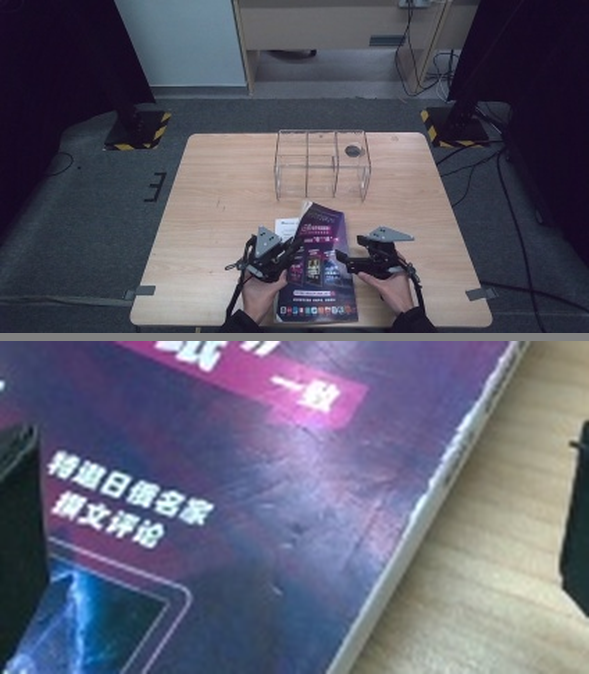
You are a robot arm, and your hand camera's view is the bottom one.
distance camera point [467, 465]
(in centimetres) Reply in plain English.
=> The distance between the lens and point [467, 465] is 14.6 centimeters.
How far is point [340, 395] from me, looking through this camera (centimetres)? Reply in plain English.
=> The camera depth at point [340, 395] is 13.6 centimeters.
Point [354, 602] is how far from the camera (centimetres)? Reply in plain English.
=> Seen from the camera, point [354, 602] lies at a depth of 12.5 centimeters.
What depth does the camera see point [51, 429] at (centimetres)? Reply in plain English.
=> From the lens, point [51, 429] is about 12.8 centimeters away.
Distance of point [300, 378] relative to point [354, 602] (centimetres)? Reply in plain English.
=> Point [354, 602] and point [300, 378] are 4.2 centimeters apart.
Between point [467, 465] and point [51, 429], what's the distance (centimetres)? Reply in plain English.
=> The estimated distance from point [51, 429] to point [467, 465] is 8.1 centimeters.
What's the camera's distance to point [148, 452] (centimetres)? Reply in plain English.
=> The estimated depth of point [148, 452] from the camera is 13.1 centimeters.
